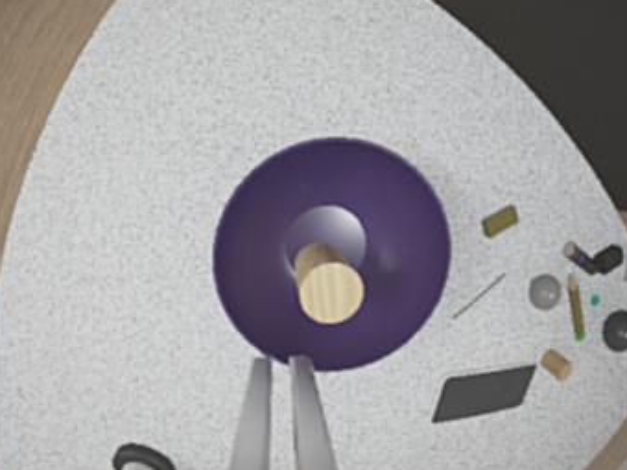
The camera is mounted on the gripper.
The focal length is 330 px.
<question>Hey, which is nearer the camera, the cylinder at column 327, row 282 or the ball at column 544, row 292?
A) the cylinder
B) the ball</question>
<answer>A</answer>
<question>Depth comparison between the block at column 500, row 222 and the spot at pixel column 533, row 327: which is farther?
A) the block at column 500, row 222
B) the spot at pixel column 533, row 327</question>
<answer>B</answer>
<question>Depth to the battery at column 579, row 258, please.
A) 31.6 cm
B) 16.0 cm</question>
<answer>A</answer>
<question>Relative to the camera, is the phone at column 482, row 391 farther off than the bowl at column 342, row 214?
A) No
B) Yes</question>
<answer>B</answer>
